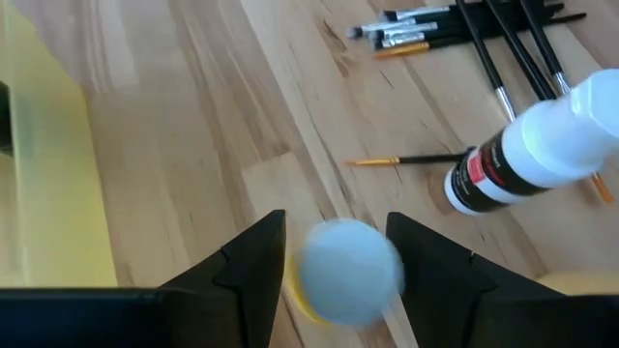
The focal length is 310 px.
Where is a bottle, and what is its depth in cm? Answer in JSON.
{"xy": [551, 149], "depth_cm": 11.3}
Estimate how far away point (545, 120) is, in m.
0.114
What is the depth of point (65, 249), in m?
0.134
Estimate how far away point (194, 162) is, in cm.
19.5
